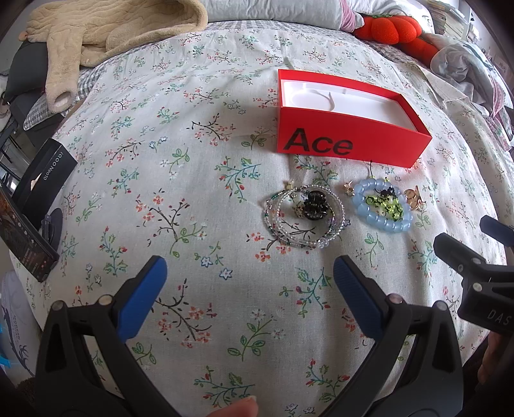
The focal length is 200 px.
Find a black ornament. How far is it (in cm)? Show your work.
Pixel: (314, 206)
Edge pixels: (303, 201), (328, 209)
Span in pixels = √((328 − 303)² + (209 − 201)²) = 26 px
Physical span ≈ 2.3 cm
Depth = focal length × physical span / span in pixels = 200 × 2.3 / 26 = 17.7 cm
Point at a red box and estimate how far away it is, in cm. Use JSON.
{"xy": [395, 139], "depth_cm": 15.5}
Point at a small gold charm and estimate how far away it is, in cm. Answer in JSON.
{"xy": [413, 196], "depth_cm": 15.9}
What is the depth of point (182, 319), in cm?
12.6
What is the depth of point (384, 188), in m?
0.173
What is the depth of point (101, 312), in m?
0.051
